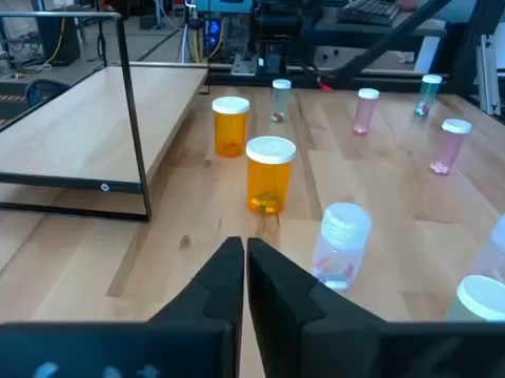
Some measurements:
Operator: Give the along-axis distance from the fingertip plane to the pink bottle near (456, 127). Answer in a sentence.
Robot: Looking down the gripper's axis, the fingertips are behind the pink bottle near (456, 127) by 0.267 m.
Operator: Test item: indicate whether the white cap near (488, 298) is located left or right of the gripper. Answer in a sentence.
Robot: To center on the white cap near (488, 298), the arm must translate right.
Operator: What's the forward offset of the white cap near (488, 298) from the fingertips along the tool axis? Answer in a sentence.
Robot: To be level with the white cap near (488, 298), the gripper must still advance 0.051 m.
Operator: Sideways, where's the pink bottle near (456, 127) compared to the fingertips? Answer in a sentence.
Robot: For the fingers to line up with the pink bottle near (456, 127), the hand should shift 0.247 m right.
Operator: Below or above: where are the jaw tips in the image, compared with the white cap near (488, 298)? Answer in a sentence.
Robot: In the image, the jaw tips are above the white cap near (488, 298).
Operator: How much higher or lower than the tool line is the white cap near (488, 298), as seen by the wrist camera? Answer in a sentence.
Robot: Viewed through the wrist-mounted camera, the white cap near (488, 298) is displaced vertically from the gripper's boresight by 0.058 m down.
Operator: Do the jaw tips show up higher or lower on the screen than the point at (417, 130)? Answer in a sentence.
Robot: In the photo, the jaw tips appear lower than the point at (417, 130).
